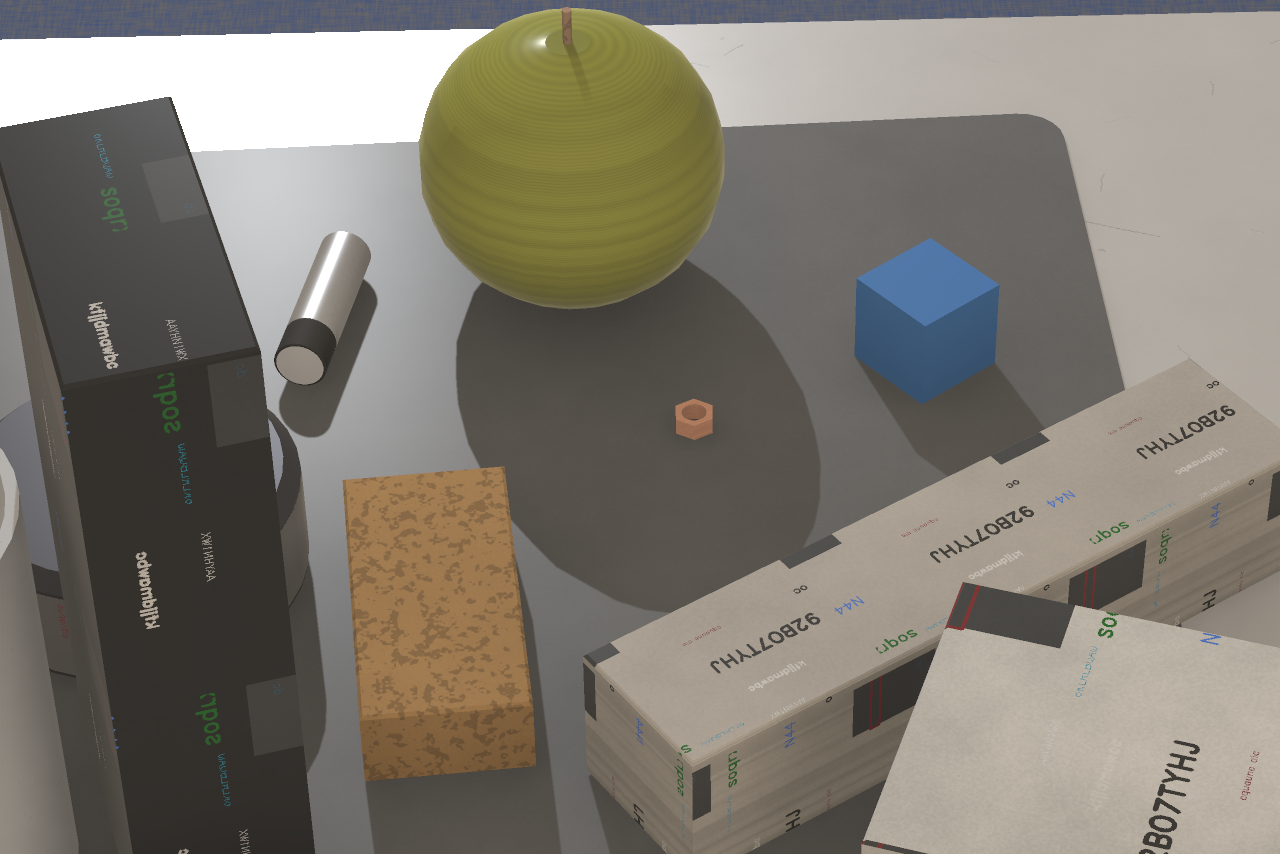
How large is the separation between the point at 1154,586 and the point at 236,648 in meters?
0.243

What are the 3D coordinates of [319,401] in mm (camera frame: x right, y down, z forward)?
(-85, -7, 982)

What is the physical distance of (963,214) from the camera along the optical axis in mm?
1039

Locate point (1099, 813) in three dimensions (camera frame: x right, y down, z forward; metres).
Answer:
(0.097, 0.081, 0.778)

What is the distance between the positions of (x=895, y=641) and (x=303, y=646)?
0.503ft

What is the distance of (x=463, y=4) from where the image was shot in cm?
226.9

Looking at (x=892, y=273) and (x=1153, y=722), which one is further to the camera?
(x=892, y=273)

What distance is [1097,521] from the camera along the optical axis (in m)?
0.883

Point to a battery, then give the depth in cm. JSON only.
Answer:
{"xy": [322, 308], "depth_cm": 99.0}

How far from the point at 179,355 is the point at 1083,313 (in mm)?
354

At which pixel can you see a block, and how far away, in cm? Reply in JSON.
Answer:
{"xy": [926, 320], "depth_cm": 96.2}

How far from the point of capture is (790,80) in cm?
109.2

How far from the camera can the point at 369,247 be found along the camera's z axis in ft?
3.388

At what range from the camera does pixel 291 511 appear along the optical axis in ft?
2.964

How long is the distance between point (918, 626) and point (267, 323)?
9.30 inches

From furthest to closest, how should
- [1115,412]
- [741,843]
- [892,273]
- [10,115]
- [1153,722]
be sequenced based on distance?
[10,115] > [892,273] > [1115,412] > [741,843] > [1153,722]

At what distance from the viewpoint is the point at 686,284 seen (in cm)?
101.8

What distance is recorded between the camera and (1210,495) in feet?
2.918

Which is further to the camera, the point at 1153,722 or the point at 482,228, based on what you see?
the point at 482,228
